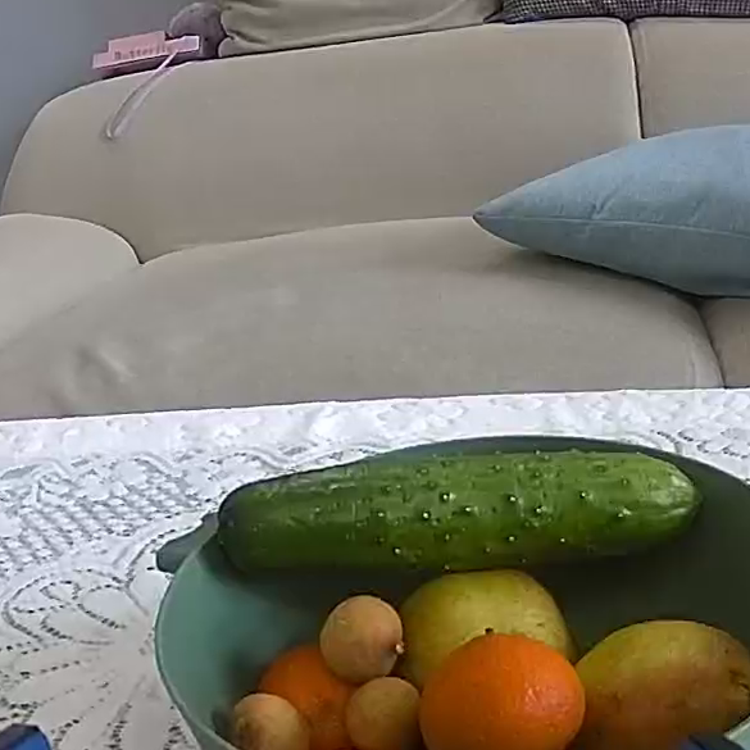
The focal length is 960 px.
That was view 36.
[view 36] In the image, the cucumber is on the right.
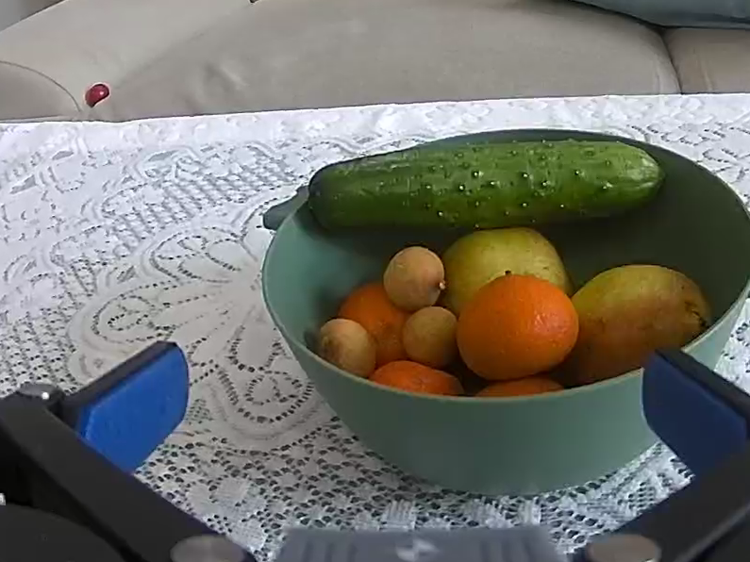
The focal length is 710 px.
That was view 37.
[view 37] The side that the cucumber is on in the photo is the right.
